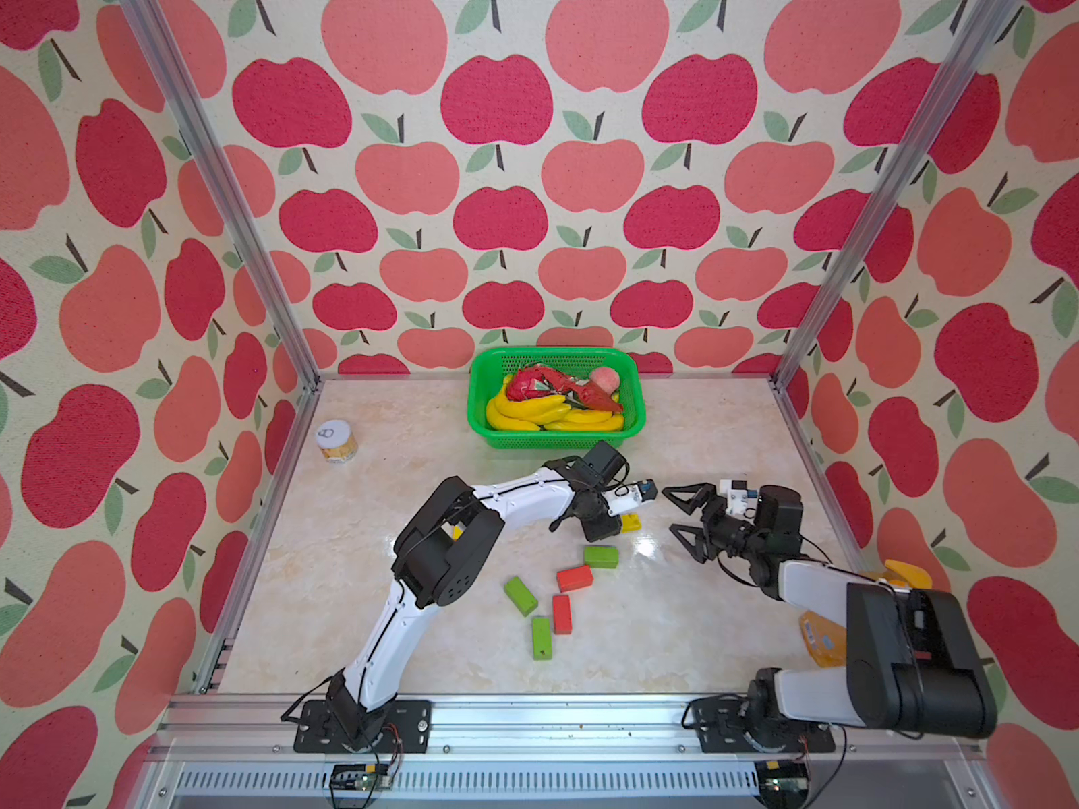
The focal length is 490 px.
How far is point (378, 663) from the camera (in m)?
0.62
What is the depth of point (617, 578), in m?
0.91
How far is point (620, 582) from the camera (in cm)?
90.9
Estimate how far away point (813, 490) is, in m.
1.03
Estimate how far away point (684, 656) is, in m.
0.83
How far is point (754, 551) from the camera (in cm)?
73.4
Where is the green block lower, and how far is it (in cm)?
(541, 638), 82.5 cm
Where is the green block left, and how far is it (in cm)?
(517, 590), 87.8 cm
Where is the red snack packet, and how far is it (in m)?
(528, 382), 1.106 m
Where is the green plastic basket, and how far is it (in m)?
(488, 366), 1.153 m
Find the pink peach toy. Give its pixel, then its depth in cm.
(607, 377), 113.4 cm
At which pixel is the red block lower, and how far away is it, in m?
(562, 604), 0.863 m
